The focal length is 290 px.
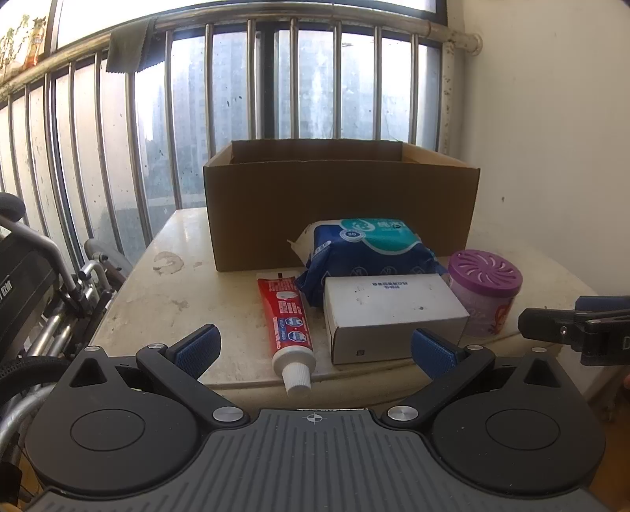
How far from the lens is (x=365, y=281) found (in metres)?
0.174

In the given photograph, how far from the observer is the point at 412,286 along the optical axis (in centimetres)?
16.6

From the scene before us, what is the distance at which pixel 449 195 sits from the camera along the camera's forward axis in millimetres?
255

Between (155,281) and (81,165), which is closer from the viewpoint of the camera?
(155,281)

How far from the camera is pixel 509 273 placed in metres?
0.157

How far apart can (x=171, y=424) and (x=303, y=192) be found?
0.211m

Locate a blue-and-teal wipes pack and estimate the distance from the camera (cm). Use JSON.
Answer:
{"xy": [370, 246], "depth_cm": 18.1}

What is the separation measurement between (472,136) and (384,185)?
2.309 feet

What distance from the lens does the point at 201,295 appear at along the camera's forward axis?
0.775ft

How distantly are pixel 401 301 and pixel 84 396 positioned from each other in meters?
0.152

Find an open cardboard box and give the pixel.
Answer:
(339, 213)

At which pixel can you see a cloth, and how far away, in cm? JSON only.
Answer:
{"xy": [128, 49], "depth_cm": 51.3}

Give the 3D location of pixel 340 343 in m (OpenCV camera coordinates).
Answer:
(0.018, 0.044, 0.150)

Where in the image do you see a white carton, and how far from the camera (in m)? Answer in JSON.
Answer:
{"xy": [390, 311], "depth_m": 0.149}

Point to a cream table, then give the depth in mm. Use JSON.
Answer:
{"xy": [165, 292], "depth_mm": 240}

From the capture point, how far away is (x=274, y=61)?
25.37 inches

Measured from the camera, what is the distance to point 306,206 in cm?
24.6

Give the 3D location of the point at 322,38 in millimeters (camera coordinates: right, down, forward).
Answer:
(44, -607, 624)

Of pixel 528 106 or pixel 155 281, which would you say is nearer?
pixel 155 281

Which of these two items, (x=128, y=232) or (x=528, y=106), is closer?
(x=528, y=106)

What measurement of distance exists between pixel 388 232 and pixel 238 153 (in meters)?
0.298

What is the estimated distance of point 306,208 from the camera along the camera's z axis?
24.6 cm

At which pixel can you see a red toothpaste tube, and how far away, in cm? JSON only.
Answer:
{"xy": [289, 323], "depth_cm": 17.0}
